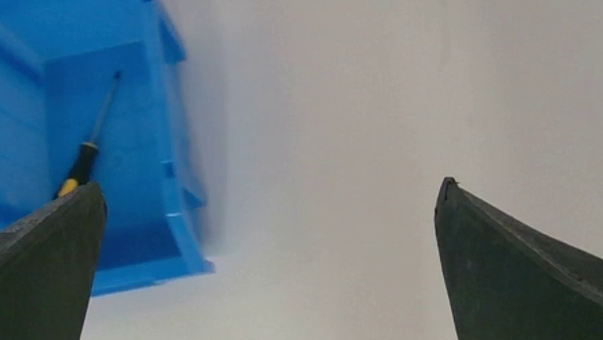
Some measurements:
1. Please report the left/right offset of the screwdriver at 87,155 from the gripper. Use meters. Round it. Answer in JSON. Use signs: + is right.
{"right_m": -0.16}
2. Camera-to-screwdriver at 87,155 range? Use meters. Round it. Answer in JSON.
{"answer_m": 0.51}
